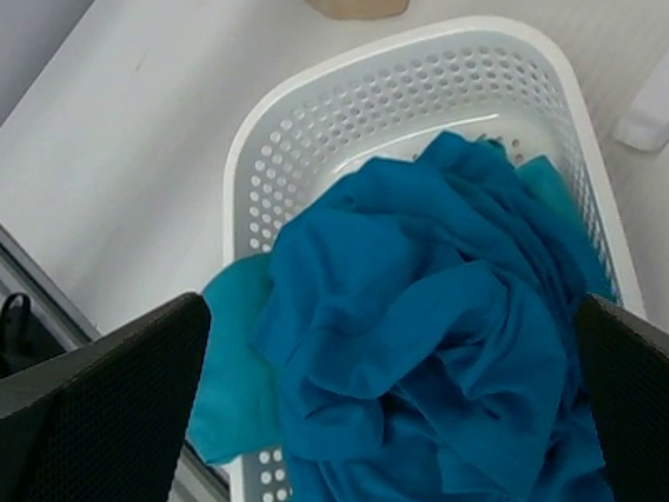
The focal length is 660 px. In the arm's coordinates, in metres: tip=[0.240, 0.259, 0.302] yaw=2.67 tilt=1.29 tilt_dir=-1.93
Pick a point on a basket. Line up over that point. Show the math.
Basket: at (359, 89)
Spot straight below the gripper: (544, 395)
Offset right in the picture ≈ -0.118 m
Offset up in the picture ≈ 0.222 m
Picture right, in the arm's axes = (cos(yaw), sin(yaw)) = (cos(2.67), sin(2.67)) = (-0.891, 0.454)
Picture up, in the arm's axes = (-sin(yaw), cos(yaw)) = (-0.454, -0.891)
Move = offset right × picture right + offset up × picture up = -0.118 × (-0.891, 0.454) + 0.222 × (-0.454, -0.891) = (0.004, -0.251) m
Target = tip + move = (0.240, 0.259) + (0.004, -0.251) = (0.244, 0.008) m
Length of the move = √(0.004² + (-0.251)²) = 0.251 m
Lined up before moving (within 0.02 m)? 0.251 ≥ 0.02, so no
